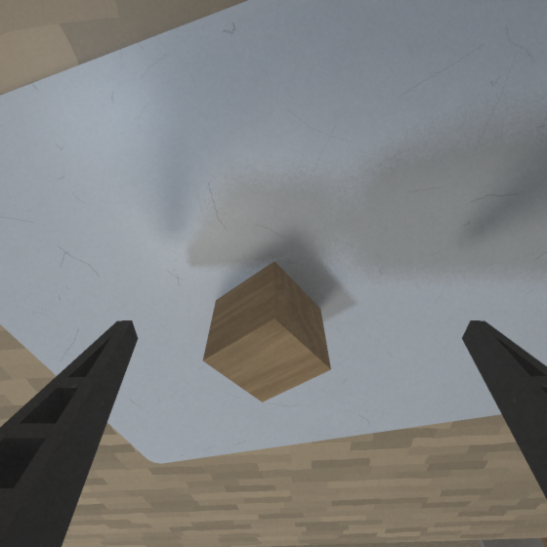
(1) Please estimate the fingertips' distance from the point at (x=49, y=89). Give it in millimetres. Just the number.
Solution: 106
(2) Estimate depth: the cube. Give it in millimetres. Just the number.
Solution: 113
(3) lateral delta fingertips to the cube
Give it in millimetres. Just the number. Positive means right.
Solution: -11
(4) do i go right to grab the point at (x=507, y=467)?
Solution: yes
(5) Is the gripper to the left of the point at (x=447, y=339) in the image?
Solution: yes
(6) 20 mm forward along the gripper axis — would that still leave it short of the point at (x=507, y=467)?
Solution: yes
